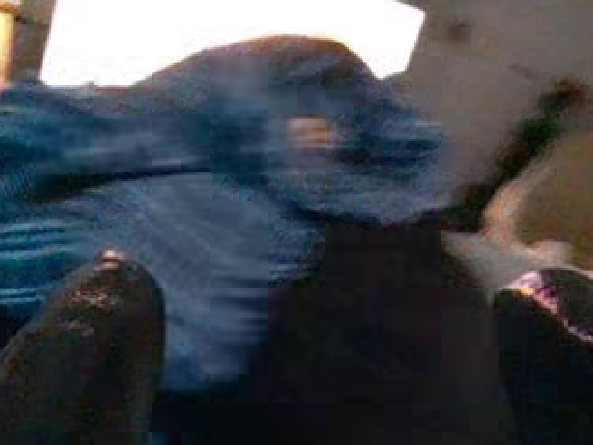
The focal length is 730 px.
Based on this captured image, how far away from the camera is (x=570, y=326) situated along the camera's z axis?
0.08 metres

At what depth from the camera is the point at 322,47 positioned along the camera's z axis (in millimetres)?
445

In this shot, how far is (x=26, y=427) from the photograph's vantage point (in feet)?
0.20

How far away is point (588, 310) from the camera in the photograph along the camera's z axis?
85 millimetres

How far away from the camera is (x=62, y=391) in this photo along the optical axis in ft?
0.22

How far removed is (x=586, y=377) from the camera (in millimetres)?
77

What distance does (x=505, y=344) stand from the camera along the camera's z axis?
10.0 cm
